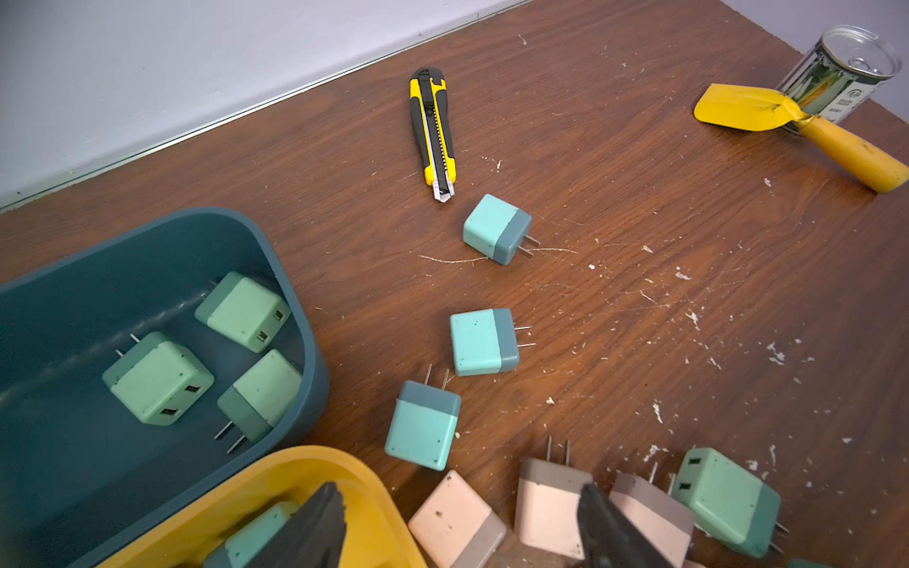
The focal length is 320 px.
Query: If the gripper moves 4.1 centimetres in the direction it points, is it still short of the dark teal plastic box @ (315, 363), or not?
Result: Yep
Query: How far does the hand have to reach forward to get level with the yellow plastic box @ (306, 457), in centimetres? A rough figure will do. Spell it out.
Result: Five centimetres
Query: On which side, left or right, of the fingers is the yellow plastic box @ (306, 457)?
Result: Left
